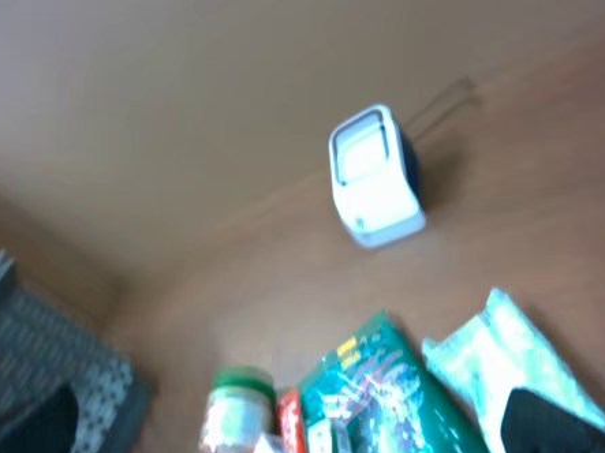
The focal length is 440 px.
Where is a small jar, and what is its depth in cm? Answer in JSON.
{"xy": [241, 415], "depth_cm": 42.0}
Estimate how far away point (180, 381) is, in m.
0.640
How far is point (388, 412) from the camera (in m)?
0.351
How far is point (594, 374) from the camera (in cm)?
28.9
